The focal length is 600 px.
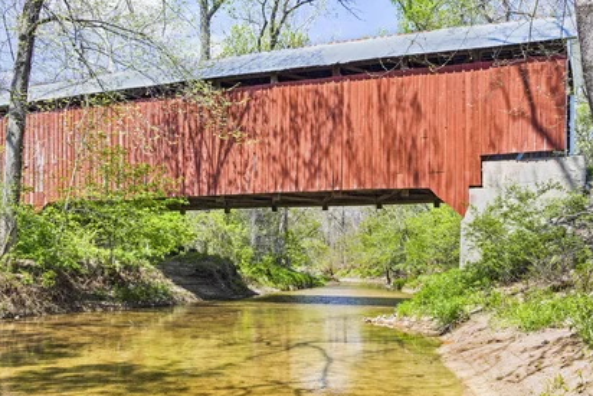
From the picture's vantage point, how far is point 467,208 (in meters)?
12.3

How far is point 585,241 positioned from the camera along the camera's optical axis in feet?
27.0

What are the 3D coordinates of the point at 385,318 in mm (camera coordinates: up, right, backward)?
(-2214, 1621, -10974)

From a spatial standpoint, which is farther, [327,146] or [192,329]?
[327,146]

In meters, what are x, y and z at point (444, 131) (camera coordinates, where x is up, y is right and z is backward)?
(1.37, 3.06, -12.55)

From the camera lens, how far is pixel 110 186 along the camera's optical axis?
14661mm

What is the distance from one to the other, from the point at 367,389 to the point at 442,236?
15382 mm

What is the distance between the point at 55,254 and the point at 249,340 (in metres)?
6.19

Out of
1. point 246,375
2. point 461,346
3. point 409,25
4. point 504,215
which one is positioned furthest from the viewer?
point 409,25

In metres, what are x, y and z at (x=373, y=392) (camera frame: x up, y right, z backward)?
(-1.62, 0.64, -4.97)

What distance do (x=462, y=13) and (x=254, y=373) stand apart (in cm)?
383

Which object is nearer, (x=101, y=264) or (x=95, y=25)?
(x=95, y=25)

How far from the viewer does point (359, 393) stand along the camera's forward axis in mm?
4912

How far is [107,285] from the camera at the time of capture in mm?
14241

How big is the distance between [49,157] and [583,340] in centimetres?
1470

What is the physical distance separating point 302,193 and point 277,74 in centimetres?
287

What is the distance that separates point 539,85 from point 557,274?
551cm

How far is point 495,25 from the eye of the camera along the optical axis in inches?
525

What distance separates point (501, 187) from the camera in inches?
461

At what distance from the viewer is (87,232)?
13614 mm

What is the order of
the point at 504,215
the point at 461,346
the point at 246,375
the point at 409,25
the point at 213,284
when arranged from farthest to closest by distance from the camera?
1. the point at 409,25
2. the point at 213,284
3. the point at 504,215
4. the point at 461,346
5. the point at 246,375

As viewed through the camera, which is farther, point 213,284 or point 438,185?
point 213,284

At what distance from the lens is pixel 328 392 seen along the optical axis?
196 inches
